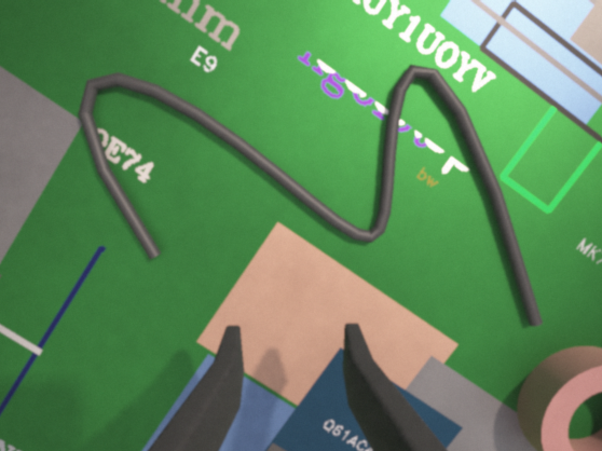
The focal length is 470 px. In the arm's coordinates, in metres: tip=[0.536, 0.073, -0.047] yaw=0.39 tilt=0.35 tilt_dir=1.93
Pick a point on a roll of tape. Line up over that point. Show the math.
Roll of tape: pixel (557, 405)
Where the gripper would land: (290, 310)
Offset right in the picture ≈ 0.101 m
Offset up in the picture ≈ -0.034 m
Picture right, in the arm's axes = (cos(yaw), sin(yaw)) = (cos(0.39), sin(0.39)) = (0.925, 0.380)
Picture up, in the arm's axes = (-sin(yaw), cos(yaw)) = (-0.380, 0.925)
Move = offset right × picture right + offset up × picture up = 0.101 × (0.925, 0.380) + (-0.034) × (-0.380, 0.925) = (0.106, 0.007) m
Target = tip + move = (0.536, 0.073) + (0.106, 0.007) = (0.642, 0.080) m
Distance to move = √(0.106² + 0.007²) = 0.106 m
Lined up before the move (within 0.02 m)? 0.106 ≥ 0.02, so no
